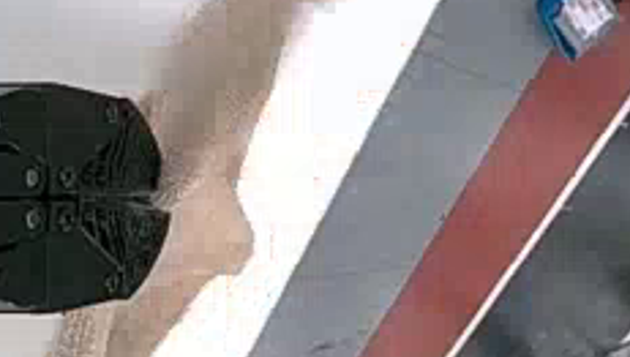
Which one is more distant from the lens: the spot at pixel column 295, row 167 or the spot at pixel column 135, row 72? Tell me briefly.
The spot at pixel column 295, row 167.
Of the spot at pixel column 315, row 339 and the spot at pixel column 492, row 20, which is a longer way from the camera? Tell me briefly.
The spot at pixel column 315, row 339, by depth.
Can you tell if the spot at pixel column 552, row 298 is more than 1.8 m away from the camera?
Yes.
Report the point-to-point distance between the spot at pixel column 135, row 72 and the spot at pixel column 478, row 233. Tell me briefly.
Just about 2.39 m.
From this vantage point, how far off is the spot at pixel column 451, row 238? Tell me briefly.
It's 2.48 m away.
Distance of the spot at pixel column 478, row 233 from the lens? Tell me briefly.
I'd estimate 2.59 m.
